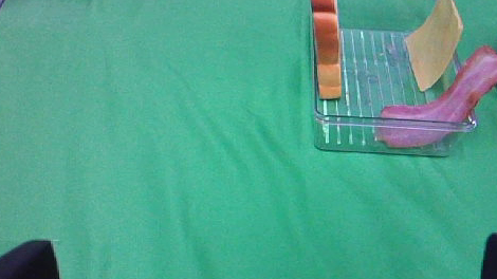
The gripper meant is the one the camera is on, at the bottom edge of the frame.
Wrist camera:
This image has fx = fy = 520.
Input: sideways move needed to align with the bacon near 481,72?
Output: 178 mm right.
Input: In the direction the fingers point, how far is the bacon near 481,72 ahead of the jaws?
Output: 316 mm.
